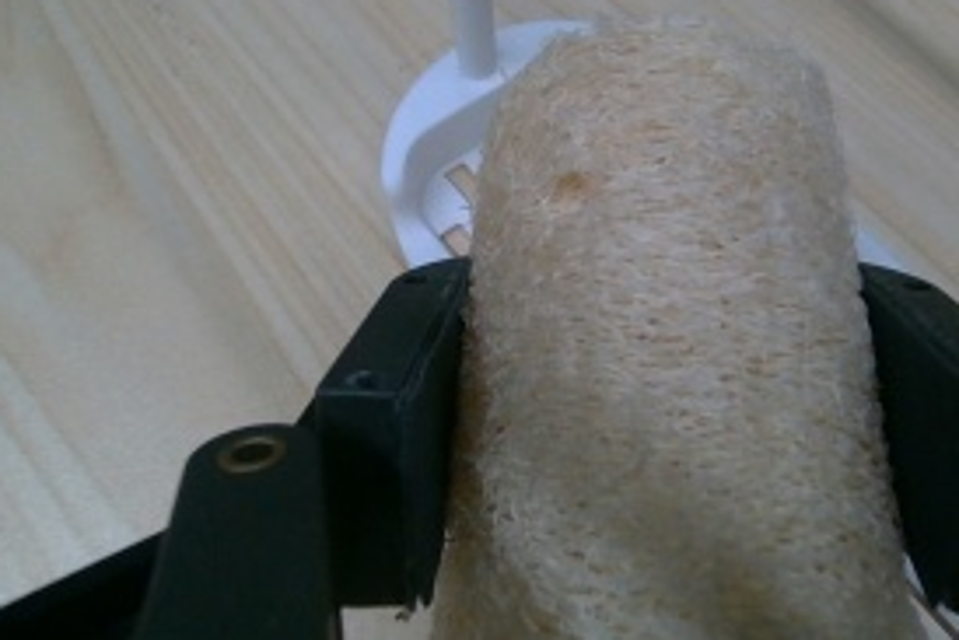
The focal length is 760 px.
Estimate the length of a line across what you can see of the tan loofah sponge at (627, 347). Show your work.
Physical size ≈ 3.8 cm
Opposite edges: (467, 347), (869, 347)
Apparent size = 869 - 467 = 402 px
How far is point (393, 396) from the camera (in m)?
0.064
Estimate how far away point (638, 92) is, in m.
0.071
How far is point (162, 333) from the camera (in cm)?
14.0
